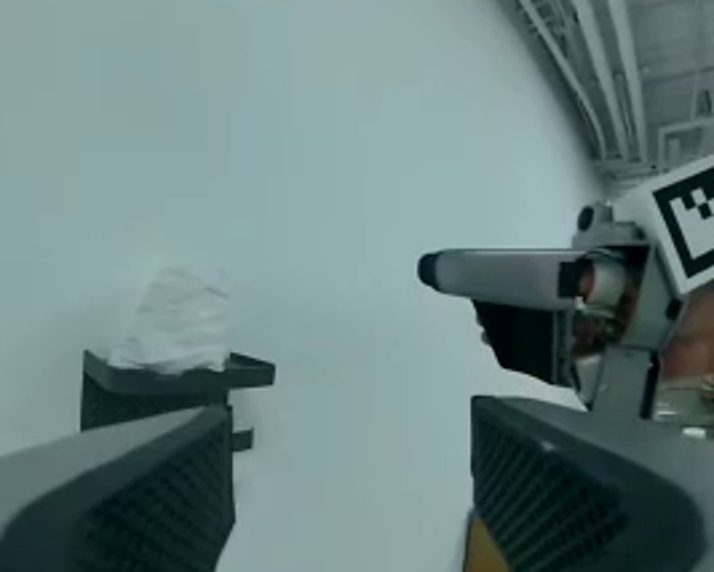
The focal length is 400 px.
Measured from the camera, the farther of the surface at (x=105, y=1) and the surface at (x=362, y=359) is the surface at (x=362, y=359).
The distance from the camera to the surface at (x=557, y=295) comes out to 207 millimetres.
From the camera's viewpoint, the closer of the surface at (x=49, y=207) and the surface at (x=346, y=54) is the surface at (x=49, y=207).
The camera is separated from the surface at (x=549, y=102) by 2065 millimetres.
The distance between the lens and the surface at (x=266, y=199) is 547 millimetres.
The segment joining the surface at (x=362, y=359) and the surface at (x=49, y=207) has a length of 532 millimetres.
The surface at (x=557, y=295) and the surface at (x=105, y=1) are 533 millimetres apart.
